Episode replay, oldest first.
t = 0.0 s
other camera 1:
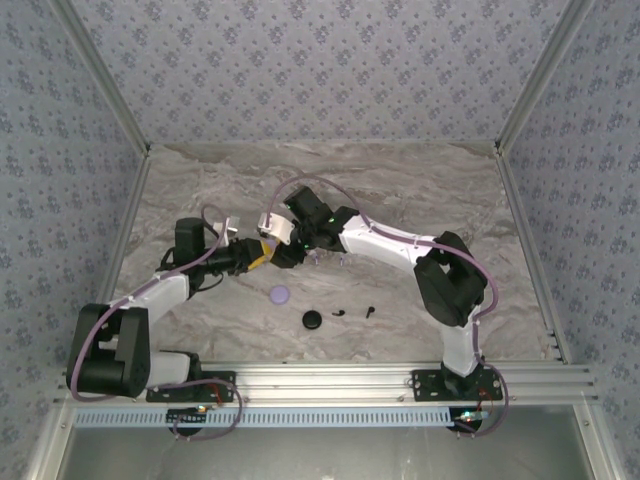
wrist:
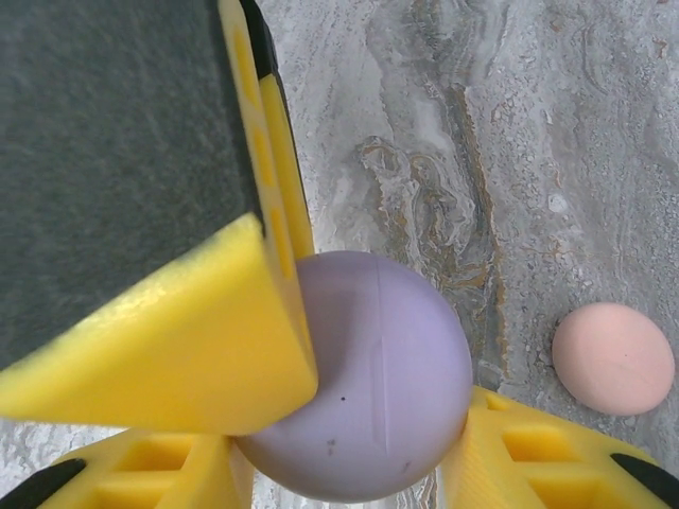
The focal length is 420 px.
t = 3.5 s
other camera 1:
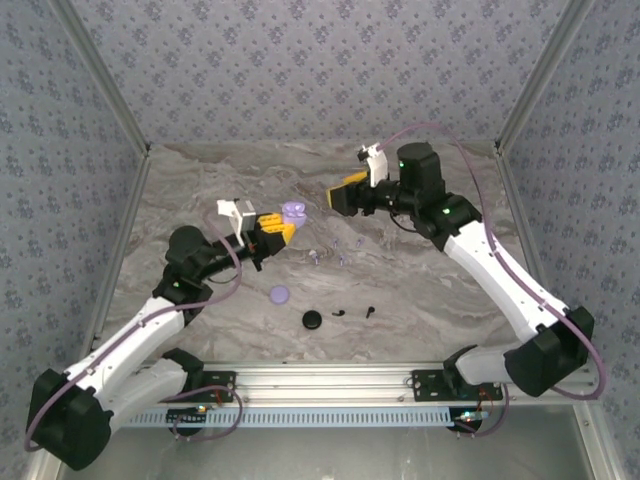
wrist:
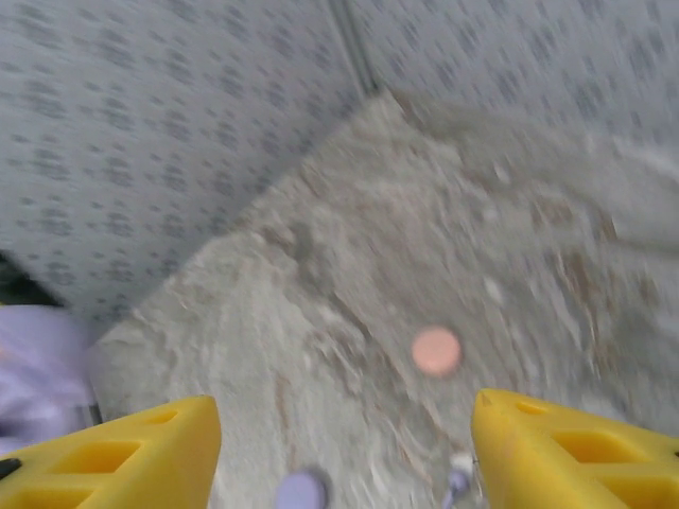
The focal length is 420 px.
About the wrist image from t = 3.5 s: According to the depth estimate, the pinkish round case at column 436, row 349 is 412 mm from the camera.
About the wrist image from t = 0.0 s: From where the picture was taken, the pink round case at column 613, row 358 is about 178 mm away.
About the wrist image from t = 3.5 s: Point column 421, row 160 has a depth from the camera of 624 mm.
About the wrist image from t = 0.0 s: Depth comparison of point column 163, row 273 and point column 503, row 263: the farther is point column 503, row 263.
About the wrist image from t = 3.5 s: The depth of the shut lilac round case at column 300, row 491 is 381 mm.
